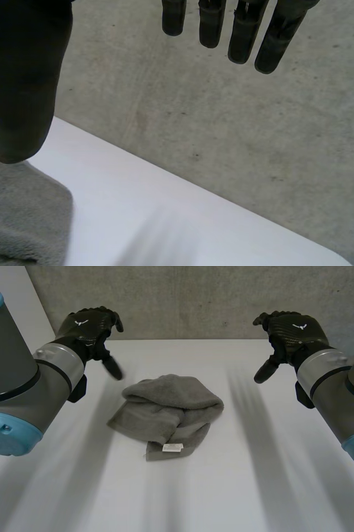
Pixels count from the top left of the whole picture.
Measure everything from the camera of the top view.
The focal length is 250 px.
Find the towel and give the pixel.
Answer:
(6,211)

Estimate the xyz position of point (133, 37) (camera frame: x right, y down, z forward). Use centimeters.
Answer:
(-11.9, -25.8, 67.1)

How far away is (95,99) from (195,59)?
31.1 centimetres

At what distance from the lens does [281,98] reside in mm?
617

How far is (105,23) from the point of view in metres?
0.68

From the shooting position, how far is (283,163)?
25.31 inches

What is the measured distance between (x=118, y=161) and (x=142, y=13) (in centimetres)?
39.6

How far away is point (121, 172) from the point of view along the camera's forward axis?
61.8cm

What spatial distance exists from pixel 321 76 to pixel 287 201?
12.43 inches

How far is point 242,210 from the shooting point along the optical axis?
2.190 feet

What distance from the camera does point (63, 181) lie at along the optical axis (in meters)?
0.51

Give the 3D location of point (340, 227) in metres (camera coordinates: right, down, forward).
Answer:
(0.398, 0.229, 0.640)

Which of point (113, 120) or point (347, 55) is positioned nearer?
point (347, 55)

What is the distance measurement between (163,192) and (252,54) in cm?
39.6

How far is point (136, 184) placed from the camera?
1.963ft

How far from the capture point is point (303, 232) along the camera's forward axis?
66.2 cm
